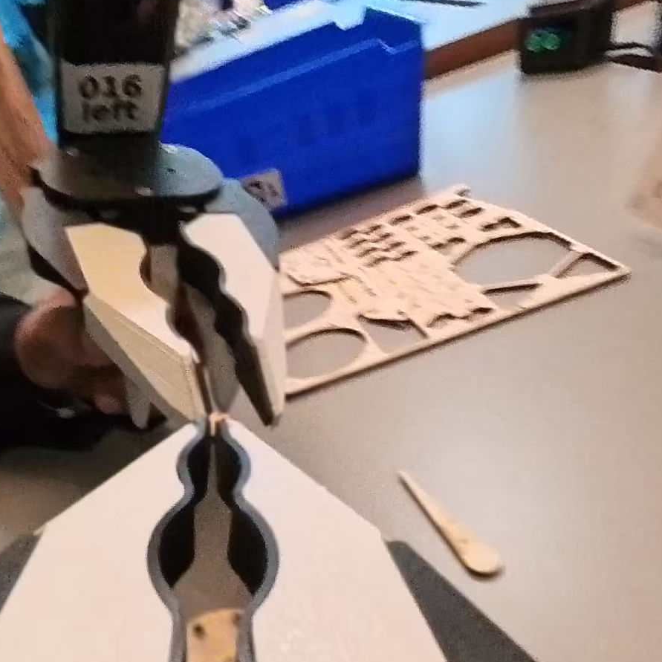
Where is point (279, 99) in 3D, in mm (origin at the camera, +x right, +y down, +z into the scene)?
(-47, -162, 500)

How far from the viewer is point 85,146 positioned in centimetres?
25.8

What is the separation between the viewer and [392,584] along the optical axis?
83 millimetres

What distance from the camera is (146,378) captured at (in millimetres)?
172

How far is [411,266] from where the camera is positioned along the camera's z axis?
41.5 cm

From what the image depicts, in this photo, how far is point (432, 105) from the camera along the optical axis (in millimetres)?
733

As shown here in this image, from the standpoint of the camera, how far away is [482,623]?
7.8cm

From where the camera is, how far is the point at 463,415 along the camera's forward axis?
281mm

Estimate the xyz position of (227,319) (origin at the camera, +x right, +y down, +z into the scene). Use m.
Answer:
(-0.036, -0.002, 0.200)

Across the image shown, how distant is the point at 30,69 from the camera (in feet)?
12.39

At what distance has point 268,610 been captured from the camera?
7.5 centimetres
